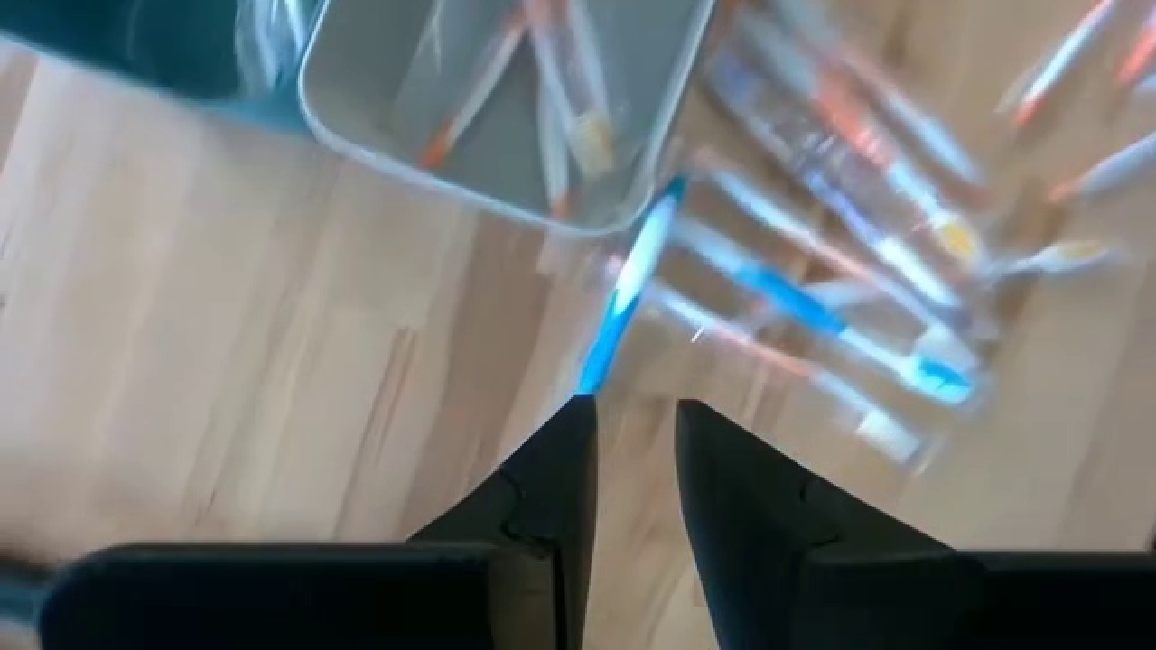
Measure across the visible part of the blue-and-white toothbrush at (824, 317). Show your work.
Real size ≈ 16.0 cm
Opposite edges: (674, 231), (967, 399)
Apparent size = √((967 − 674)² + (399 − 231)²) = 338 px
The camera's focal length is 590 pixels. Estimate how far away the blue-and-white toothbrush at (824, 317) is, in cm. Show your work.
Depth = focal length × real size ÷ apparent size = 590 × 16.0 ÷ 338 = 27.9 cm
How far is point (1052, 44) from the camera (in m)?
0.301
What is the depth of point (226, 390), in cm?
28.9
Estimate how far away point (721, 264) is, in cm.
28.6
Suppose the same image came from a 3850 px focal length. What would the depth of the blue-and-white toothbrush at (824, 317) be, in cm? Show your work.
Depth = focal length × real size ÷ apparent size = 3850 × 16.0 ÷ 338 = 182.2 cm
